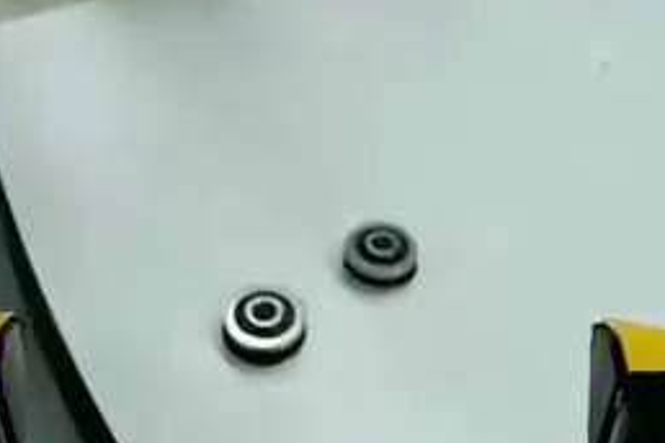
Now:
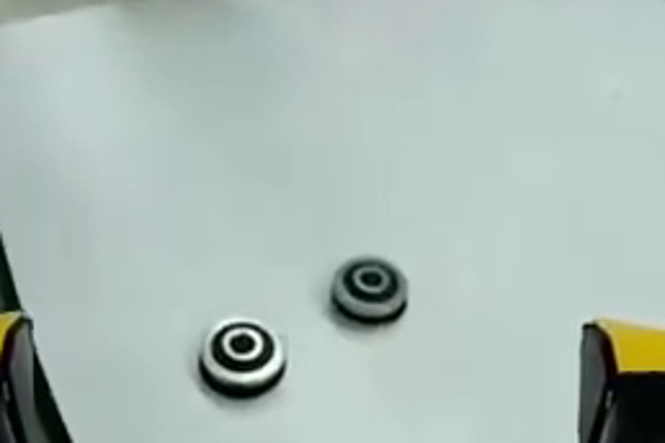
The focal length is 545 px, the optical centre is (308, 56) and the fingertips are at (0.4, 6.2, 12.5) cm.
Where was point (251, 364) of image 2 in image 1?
[272, 330]
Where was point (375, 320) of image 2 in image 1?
[387, 283]
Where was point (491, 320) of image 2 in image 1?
[497, 280]
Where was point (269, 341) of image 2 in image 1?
[289, 307]
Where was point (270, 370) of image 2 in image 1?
[291, 336]
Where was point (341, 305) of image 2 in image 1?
[354, 269]
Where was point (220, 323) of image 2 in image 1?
[241, 291]
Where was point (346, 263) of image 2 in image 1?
[357, 229]
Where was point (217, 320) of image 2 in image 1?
[238, 289]
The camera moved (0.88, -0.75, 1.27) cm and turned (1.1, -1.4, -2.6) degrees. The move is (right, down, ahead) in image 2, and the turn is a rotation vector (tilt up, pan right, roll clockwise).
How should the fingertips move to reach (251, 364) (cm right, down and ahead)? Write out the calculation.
Match in image 1: (272, 330)
Lens distortion: too large to triangulate
Depth by eye ≈ 22.6 cm
Right of the camera ≈ -2.7 cm
Down from the camera ≈ 14.5 cm
From the fingertips = (right, down, depth) − fingertips = (-2.7, 14.5, 22.6) − (0.4, 6.2, 12.5) = (-3.1, 8.3, 10.1) cm
Between the fingers? no
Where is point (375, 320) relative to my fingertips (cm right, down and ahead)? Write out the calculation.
Match in image 1: (387, 283)
Lens distortion: too large to triangulate
Depth by eye ≈ 26.6 cm
Right of the camera ≈ 3.6 cm
Down from the camera ≈ 14.1 cm
From the fingertips = (right, down, depth) − fingertips = (3.6, 14.1, 26.6) − (0.4, 6.2, 12.5) = (3.2, 7.9, 14.1) cm
Between the fingers? no
